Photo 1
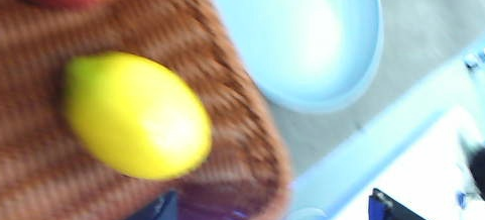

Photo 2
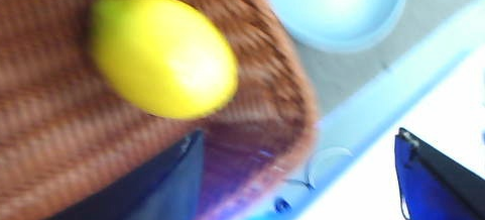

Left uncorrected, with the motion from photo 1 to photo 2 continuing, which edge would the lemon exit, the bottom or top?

Top.

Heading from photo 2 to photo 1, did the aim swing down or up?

Up.

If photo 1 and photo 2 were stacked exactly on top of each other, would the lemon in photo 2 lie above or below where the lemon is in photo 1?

Above.

